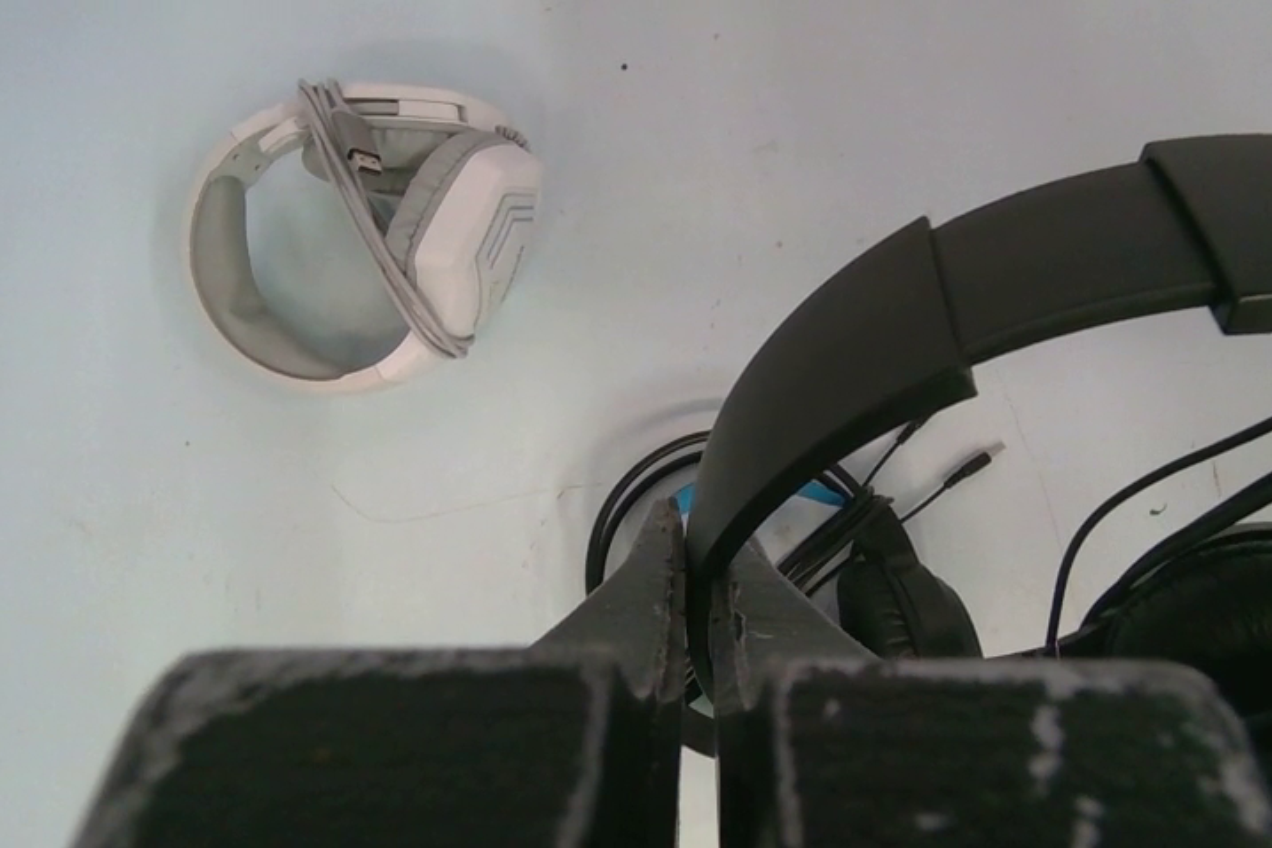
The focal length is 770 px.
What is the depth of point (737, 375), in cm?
48.6
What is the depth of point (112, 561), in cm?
44.7
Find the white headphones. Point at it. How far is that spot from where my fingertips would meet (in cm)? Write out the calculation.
Where the fingertips would meet: pixel (702, 518), depth ≈ 14.9 cm
White headphones: pixel (440, 196), depth ≈ 39.5 cm
Forward = object depth − fingertip depth = 39.5 − 14.9 = 24.6 cm
Right of the fingertips ≈ -14.0 cm
Down from the fingertips ≈ -13.8 cm
Straight-line distance = √(forward² + right² + down²) = √(24.6² + (-14.0)² + (-13.8)²) = 31.5 cm
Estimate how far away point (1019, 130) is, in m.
0.528
